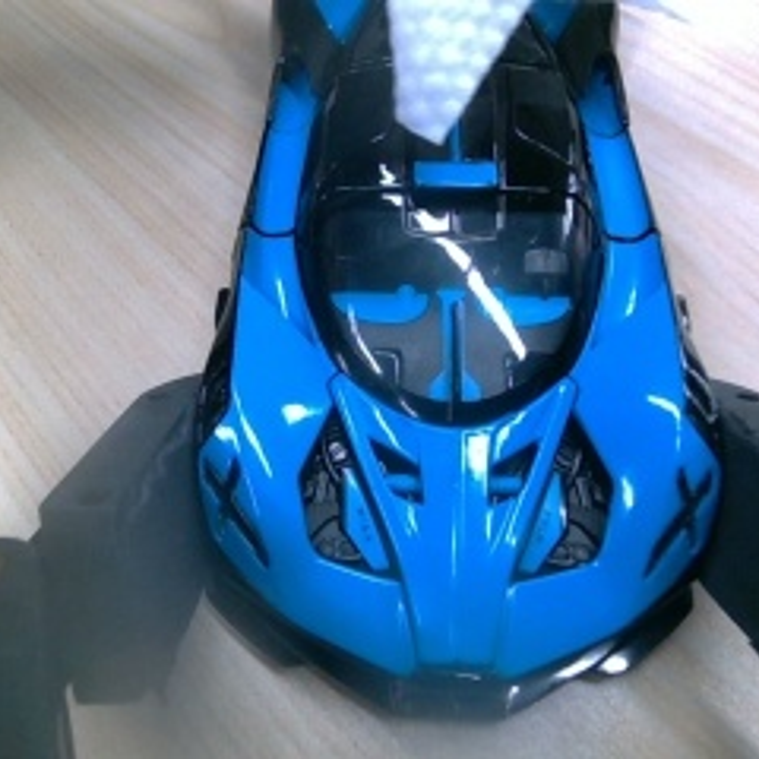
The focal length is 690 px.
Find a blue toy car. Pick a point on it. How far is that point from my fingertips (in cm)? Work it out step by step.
Where the fingertips would meet: pixel (436, 418), depth ≈ 11.2 cm
Blue toy car: pixel (460, 415), depth ≈ 8.7 cm
Ahead = object depth - fingertip depth = 8.7 - 11.2 = -2.5 cm
Right of the fingertips ≈ 0.1 cm
Down from the fingertips ≈ -0.2 cm
Total distance = sqrt(ahead^2 + right^2 + down^2) = sqrt((-2.5)^2 + 0.1^2 + (-0.2)^2) = 2.5 cm
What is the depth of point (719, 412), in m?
0.077
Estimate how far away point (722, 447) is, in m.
0.075
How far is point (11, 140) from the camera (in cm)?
14.9
